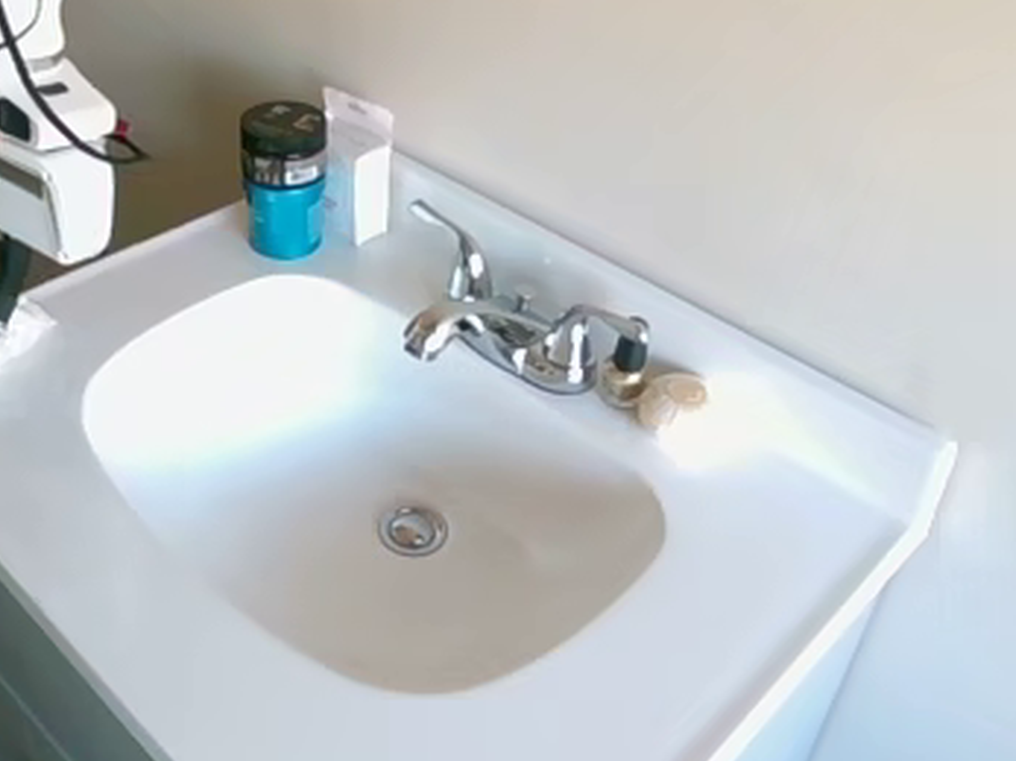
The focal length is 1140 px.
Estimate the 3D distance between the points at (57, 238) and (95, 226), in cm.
2.6
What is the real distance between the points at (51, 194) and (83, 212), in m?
0.024
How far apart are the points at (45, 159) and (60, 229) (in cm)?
4.7
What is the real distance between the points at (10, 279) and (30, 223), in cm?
7.0
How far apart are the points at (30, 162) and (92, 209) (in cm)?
4.9
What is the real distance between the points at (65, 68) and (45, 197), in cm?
9.1
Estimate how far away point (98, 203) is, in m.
0.747
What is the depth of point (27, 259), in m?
0.809
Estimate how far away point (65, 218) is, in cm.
72.9
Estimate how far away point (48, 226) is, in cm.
74.5
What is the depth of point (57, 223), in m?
0.734
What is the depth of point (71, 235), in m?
0.737
